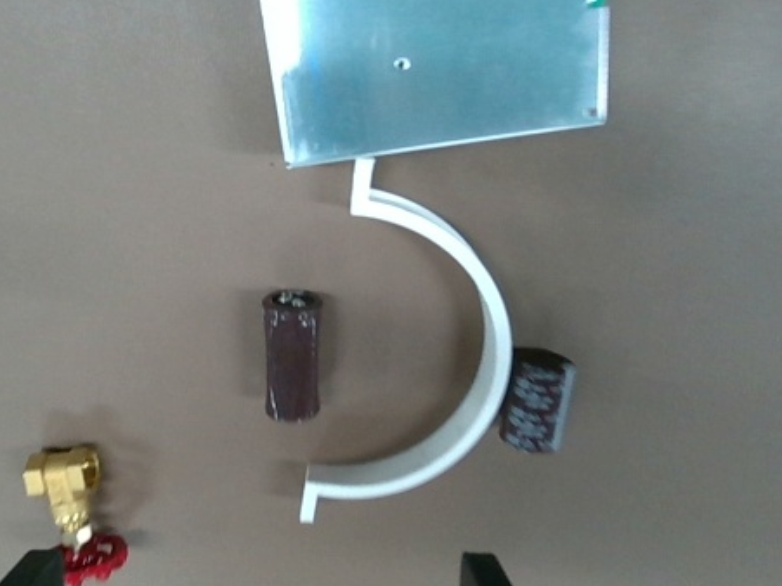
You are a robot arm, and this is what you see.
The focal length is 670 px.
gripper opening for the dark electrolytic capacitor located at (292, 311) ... 2.4 cm
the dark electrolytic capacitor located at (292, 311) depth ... 31.9 cm
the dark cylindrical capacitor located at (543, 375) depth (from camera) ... 32.5 cm
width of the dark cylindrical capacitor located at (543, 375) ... 3.0 cm
